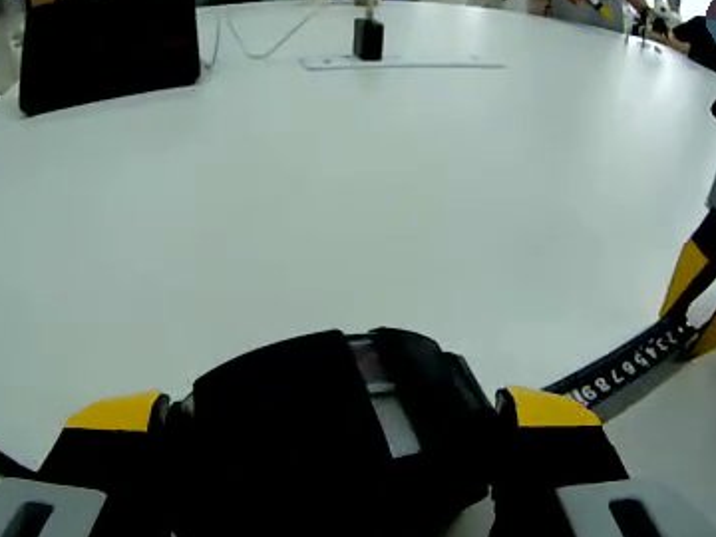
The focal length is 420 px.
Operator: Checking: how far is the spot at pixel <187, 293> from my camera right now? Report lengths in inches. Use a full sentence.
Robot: The spot at pixel <187, 293> lies at roughly 8.4 in from the camera.
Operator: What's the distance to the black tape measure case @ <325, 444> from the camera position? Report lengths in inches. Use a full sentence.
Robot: Seen from the camera, the black tape measure case @ <325, 444> lies at a depth of 3.0 in.
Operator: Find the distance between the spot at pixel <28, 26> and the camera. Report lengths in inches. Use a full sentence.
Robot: From the lens, the spot at pixel <28, 26> is about 12.9 in away.
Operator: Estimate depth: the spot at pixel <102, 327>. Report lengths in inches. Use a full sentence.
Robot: The spot at pixel <102, 327> appears at a camera distance of 7.5 in.
